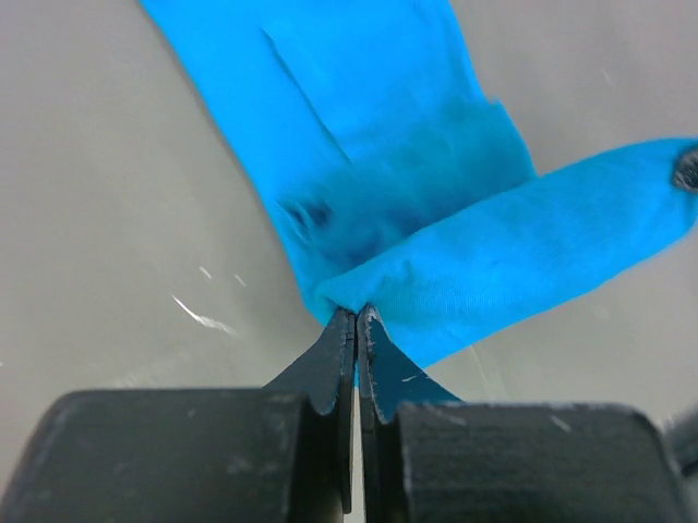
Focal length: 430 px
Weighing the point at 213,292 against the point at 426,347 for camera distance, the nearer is the point at 426,347.
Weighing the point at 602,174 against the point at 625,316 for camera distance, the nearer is the point at 602,174.
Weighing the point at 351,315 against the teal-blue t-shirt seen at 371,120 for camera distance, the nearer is the point at 351,315.
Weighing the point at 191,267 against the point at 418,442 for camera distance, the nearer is the point at 418,442.
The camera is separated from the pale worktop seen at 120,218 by 258mm.
